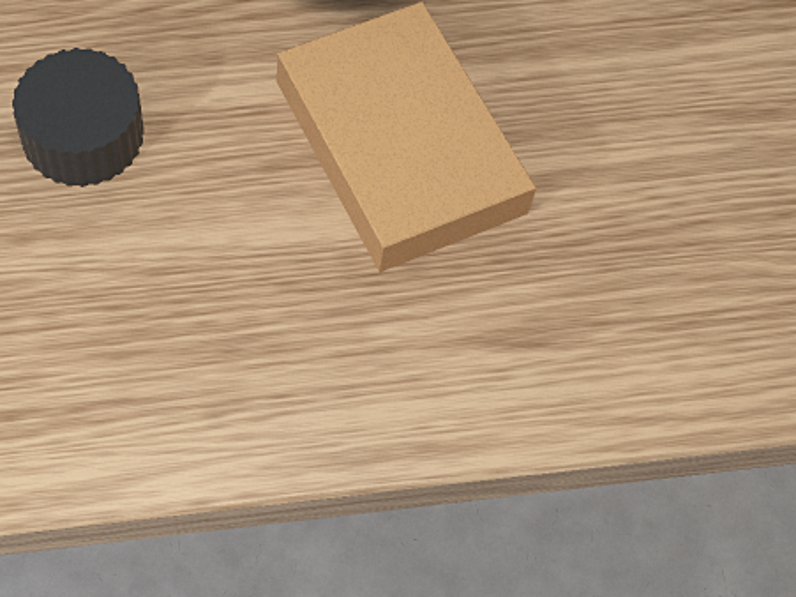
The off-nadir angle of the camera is 28 deg.
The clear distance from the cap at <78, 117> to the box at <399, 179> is 7 centimeters.
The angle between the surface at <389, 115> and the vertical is 90 deg.
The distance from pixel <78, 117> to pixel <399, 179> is 15 centimeters.
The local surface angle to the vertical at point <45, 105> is 90 deg.
